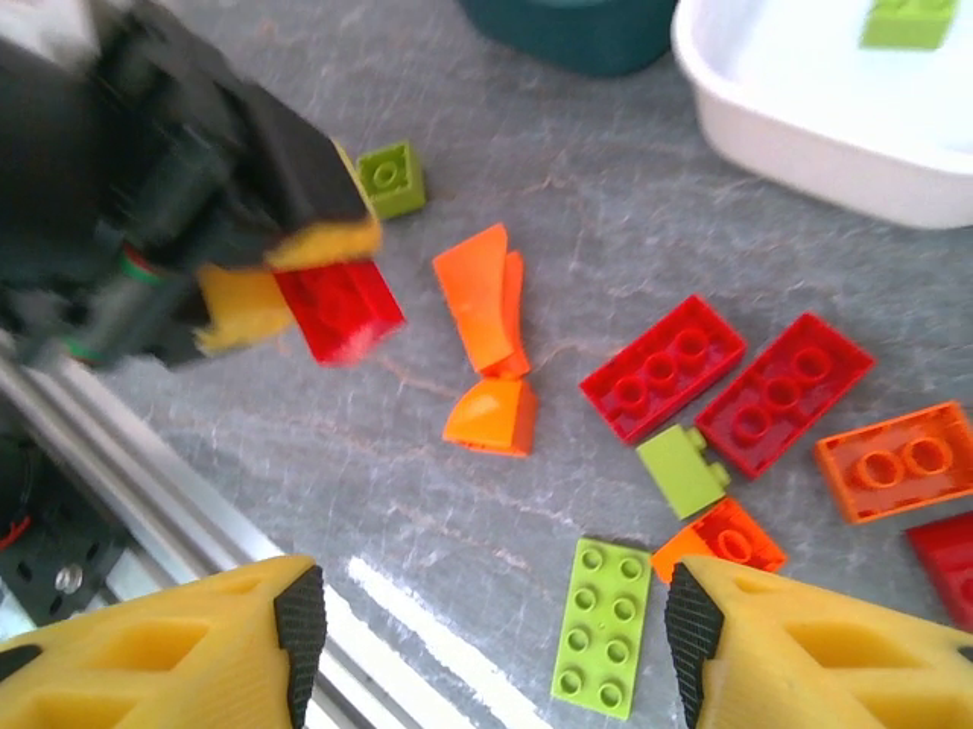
Is the white tub at pixel (887, 155) left or right of the gripper, and by how much? right: 13.5 centimeters
How much up or down, in end-effector terms, separates the jaws' aim from the white tub at pixel (887, 155)? up: 4.7 centimeters
To grab the light green brick at pixel (690, 482), do I steer left or right? right
If the jaws kept going straight ahead, would they pass within 2.9 centimeters of the orange block at pixel (494, 413)? (yes/no) no
Looking down the gripper's axis, how far ahead of the tips is the orange block at pixel (494, 413)? 15.1 centimeters
